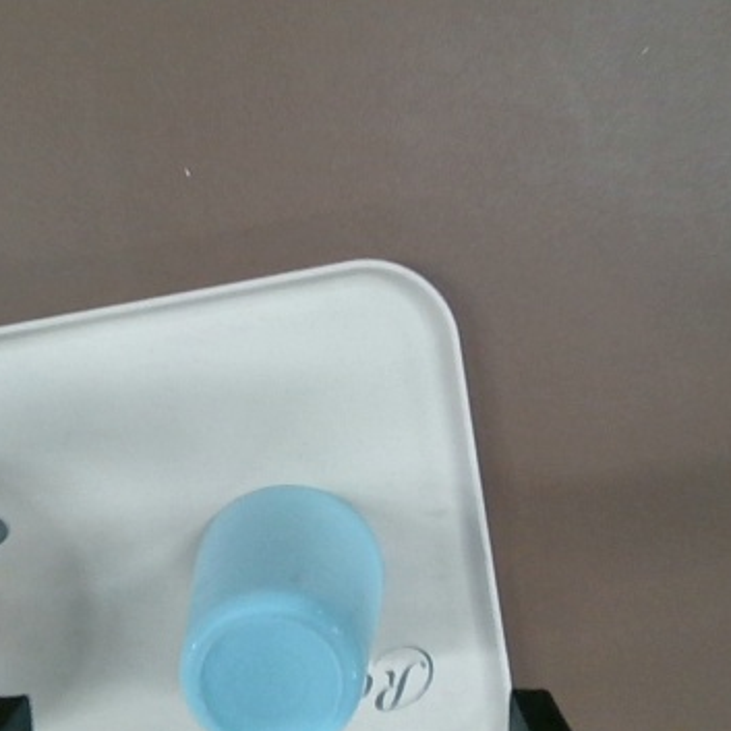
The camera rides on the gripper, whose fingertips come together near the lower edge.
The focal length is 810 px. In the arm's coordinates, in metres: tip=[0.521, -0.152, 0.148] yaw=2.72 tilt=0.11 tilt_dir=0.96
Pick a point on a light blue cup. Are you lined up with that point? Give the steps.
Light blue cup: pixel (288, 566)
Where the gripper would land: (306, 495)
Gap right in the picture ~ -0.004 m
Gap up in the picture ~ -0.008 m
Picture right, in the arm's axes = (cos(yaw), sin(yaw)) = (cos(2.72), sin(2.72)) = (-0.912, 0.409)
Picture up, in the arm's axes = (-sin(yaw), cos(yaw)) = (-0.409, -0.912)
Move = gap right * picture right + gap up * picture up = -0.004 * (-0.912, 0.409) + (-0.008) * (-0.409, -0.912) = (0.007, 0.006) m
Target = tip + move = (0.521, -0.152) + (0.007, 0.006) = (0.528, -0.146) m
Distance to move = sqrt(0.007**2 + 0.006**2) = 0.009 m
Lined up (within 0.02 m)? 0.009 < 0.02, so yes
